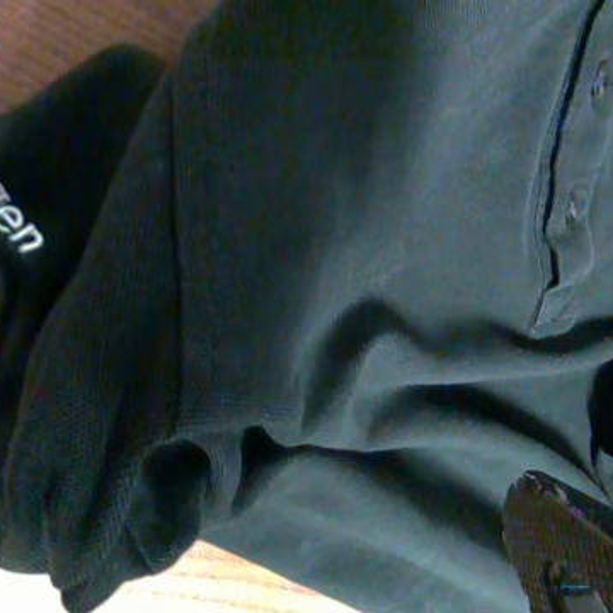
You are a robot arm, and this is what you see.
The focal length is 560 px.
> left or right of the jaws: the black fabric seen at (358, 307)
Right
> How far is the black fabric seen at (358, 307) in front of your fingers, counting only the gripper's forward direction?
8.4 cm
